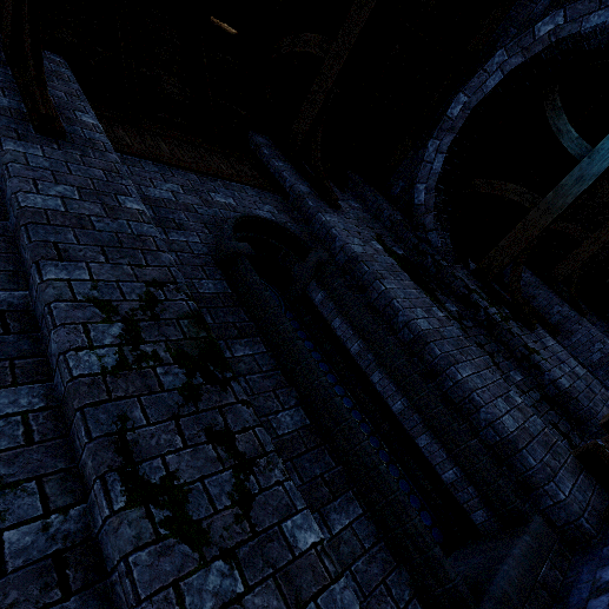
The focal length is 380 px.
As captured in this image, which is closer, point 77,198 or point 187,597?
point 187,597

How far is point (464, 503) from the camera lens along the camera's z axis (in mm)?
3374

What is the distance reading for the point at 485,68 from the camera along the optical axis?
715 centimetres

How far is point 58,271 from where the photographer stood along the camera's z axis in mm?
2413

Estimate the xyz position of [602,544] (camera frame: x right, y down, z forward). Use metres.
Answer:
(2.75, 2.22, 3.33)

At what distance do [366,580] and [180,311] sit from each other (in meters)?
2.16

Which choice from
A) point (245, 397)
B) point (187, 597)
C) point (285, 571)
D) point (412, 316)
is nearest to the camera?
point (187, 597)

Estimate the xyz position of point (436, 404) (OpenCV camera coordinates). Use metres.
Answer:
(1.30, 0.99, 3.65)

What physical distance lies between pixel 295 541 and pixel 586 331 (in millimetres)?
12325

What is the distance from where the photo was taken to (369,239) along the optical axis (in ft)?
20.2

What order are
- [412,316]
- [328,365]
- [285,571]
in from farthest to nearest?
[412,316] → [328,365] → [285,571]

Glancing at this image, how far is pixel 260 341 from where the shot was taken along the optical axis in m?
3.40

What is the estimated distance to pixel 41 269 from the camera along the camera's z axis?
2375 millimetres

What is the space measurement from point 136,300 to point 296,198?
13.4 feet

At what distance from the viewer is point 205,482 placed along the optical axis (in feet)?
6.21

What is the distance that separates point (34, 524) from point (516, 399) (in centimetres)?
494

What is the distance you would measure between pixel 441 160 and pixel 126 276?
692cm

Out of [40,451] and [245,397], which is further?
[245,397]

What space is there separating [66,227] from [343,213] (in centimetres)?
446

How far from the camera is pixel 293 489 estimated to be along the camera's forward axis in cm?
213

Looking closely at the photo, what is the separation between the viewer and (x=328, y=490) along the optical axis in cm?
258

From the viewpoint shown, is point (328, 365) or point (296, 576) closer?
point (296, 576)

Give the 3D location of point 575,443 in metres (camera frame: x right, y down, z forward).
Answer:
(3.95, 2.04, 5.37)
